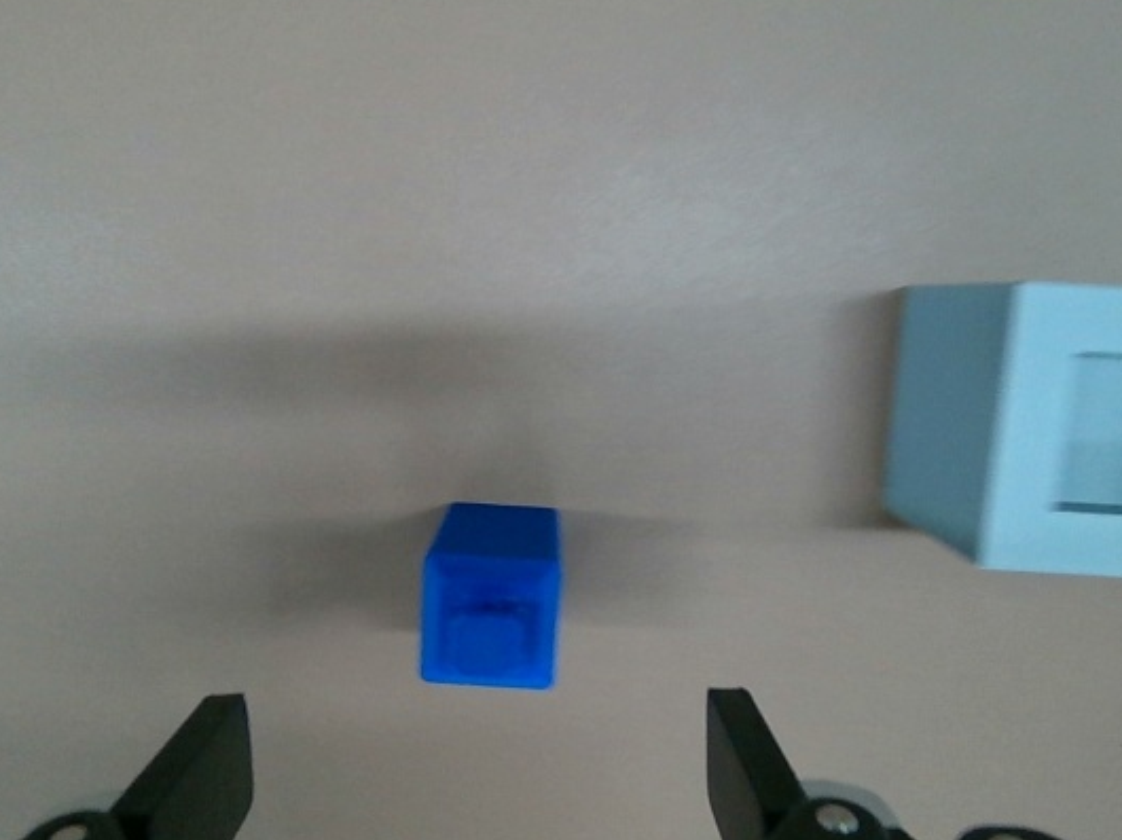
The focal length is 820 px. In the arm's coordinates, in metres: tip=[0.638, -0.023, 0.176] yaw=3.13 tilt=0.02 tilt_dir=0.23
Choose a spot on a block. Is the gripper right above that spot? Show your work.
Block: at (1046, 424)
Spot straight below the gripper: (523, 479)
Offset right in the image ≈ 0.167 m
Offset up in the image ≈ 0.032 m
Image right, in the arm's axes = (cos(yaw), sin(yaw)) = (cos(3.13), sin(3.13)) = (-1.000, 0.012)
Image up, in the arm's axes = (-sin(yaw), cos(yaw)) = (-0.012, -1.000)
Move = offset right * image right + offset up * image up = 0.167 * (-1.000, 0.012) + 0.032 * (-0.012, -1.000) = (-0.167, -0.030) m
New position = tip + move = (0.638, -0.023) + (-0.167, -0.030) = (0.471, -0.053) m
Length of the move = sqrt((-0.167)^2 + (-0.030)^2) = 0.170 m
Lined up (within 0.02 m)? 0.170 >= 0.02, so no
